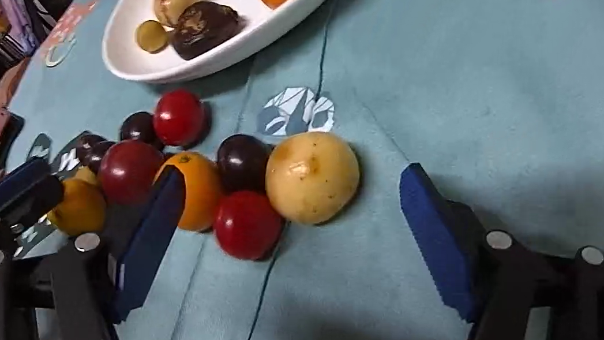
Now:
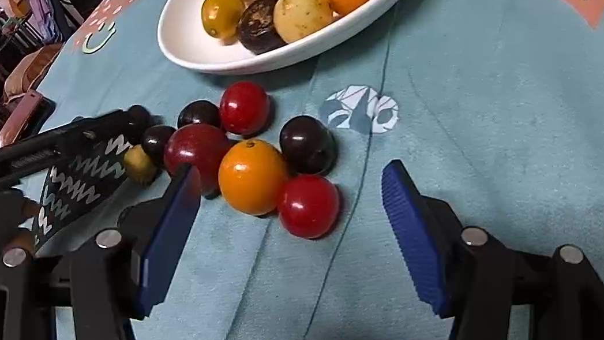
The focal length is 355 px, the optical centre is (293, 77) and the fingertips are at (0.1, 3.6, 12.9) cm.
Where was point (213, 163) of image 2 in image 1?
[143, 180]
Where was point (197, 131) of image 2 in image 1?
[128, 148]
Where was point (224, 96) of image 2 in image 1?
[157, 107]
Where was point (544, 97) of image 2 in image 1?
[497, 77]
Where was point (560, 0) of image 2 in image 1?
out of view
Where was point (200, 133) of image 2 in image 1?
[130, 150]
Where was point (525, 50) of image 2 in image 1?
[477, 27]
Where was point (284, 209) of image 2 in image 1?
[219, 226]
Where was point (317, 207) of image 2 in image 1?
[251, 224]
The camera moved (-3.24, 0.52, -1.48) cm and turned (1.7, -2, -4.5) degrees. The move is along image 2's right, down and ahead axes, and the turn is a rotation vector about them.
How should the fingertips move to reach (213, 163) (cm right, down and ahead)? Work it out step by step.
Same point in image 1: (143, 180)
Lens distortion: too large to triangulate
Estimated depth ≈ 18.6 cm
Right of the camera ≈ -4.4 cm
Down from the camera ≈ 4.7 cm
Offset = (right, down, depth) − fingertips = (-4.4, 4.7, 18.6) − (0.1, 3.6, 12.9) = (-4.5, 1.1, 5.7) cm
Between the fingers? no
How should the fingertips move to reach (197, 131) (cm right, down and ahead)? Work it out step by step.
Same point in image 1: (128, 148)
Lens distortion: too large to triangulate
Estimated depth ≈ 19.3 cm
Right of the camera ≈ -5.4 cm
Down from the camera ≈ 3.1 cm
Offset = (right, down, depth) − fingertips = (-5.4, 3.1, 19.3) − (0.1, 3.6, 12.9) = (-5.5, -0.5, 6.4) cm
Between the fingers? no
